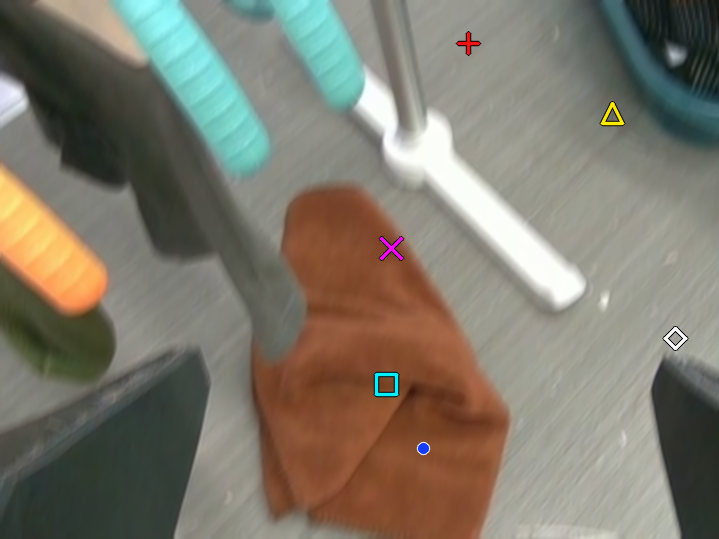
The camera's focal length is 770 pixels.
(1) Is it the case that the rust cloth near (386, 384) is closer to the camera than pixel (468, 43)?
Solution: yes
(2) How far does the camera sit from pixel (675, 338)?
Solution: about 55.0 centimeters
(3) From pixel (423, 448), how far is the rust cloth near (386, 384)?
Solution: about 5.0 centimeters
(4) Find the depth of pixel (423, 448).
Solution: about 51.3 centimeters
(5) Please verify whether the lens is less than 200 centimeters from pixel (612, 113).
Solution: yes
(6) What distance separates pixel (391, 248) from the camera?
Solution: about 61.0 centimeters
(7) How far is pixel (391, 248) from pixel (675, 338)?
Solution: about 22.6 centimeters
